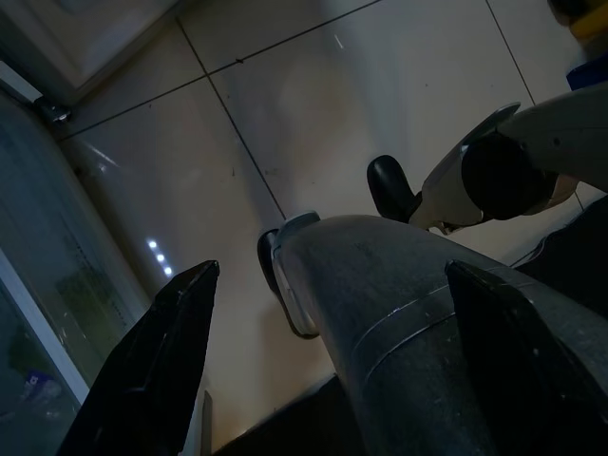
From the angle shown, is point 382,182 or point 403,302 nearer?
point 403,302

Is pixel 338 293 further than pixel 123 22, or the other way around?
pixel 123 22

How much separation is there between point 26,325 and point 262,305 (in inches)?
14.67

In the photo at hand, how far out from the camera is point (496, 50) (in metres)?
0.749

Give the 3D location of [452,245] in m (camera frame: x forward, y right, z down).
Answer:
(0.153, 0.060, 0.006)

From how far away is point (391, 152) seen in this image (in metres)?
0.690

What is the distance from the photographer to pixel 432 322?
117mm

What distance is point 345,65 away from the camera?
67.3cm

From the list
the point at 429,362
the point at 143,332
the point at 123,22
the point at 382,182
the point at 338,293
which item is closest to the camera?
the point at 143,332

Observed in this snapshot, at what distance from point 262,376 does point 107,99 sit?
509 mm

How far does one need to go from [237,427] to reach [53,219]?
426 mm

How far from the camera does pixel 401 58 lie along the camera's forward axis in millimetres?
697

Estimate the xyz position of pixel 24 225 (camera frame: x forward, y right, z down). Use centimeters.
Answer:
(36.5, -27.4, -0.4)

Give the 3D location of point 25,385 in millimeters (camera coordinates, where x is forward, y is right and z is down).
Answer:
(406, -304, 168)

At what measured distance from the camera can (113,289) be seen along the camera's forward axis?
19.70 inches

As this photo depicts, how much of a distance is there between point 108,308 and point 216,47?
441mm

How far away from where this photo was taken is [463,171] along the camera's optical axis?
0.379 metres

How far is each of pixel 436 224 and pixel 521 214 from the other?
17.3 cm

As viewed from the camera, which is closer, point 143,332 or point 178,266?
point 143,332

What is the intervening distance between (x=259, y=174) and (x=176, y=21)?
11.10 inches

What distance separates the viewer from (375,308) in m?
0.135

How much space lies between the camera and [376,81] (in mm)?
685

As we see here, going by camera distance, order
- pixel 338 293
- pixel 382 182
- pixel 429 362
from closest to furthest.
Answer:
pixel 429 362 → pixel 338 293 → pixel 382 182
